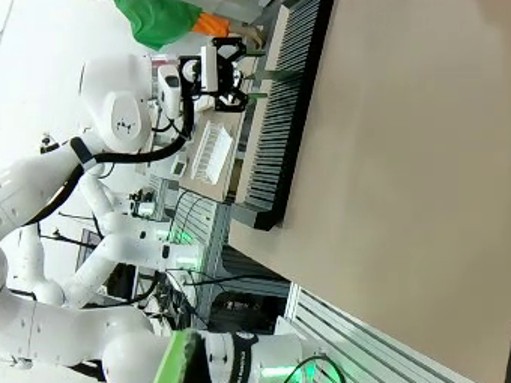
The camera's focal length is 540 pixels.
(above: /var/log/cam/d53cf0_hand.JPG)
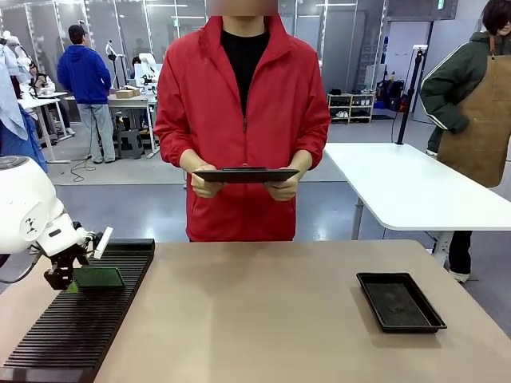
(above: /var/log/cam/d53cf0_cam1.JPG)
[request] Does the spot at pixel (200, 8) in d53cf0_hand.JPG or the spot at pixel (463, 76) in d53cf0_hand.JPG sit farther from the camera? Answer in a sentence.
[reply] The spot at pixel (200, 8) in d53cf0_hand.JPG sits farther back.
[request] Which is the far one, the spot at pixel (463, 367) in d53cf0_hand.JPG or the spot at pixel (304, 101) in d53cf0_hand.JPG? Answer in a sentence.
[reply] It would be the spot at pixel (304, 101) in d53cf0_hand.JPG.
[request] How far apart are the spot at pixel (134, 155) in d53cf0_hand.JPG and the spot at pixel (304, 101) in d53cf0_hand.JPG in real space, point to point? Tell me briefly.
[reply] Close to 33.1 cm.
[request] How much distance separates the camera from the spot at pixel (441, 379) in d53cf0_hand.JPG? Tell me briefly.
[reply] 66.9 cm, roughly.
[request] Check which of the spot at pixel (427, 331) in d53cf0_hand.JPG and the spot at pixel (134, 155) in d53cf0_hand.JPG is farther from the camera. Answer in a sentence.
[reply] I'd go with the spot at pixel (134, 155) in d53cf0_hand.JPG.
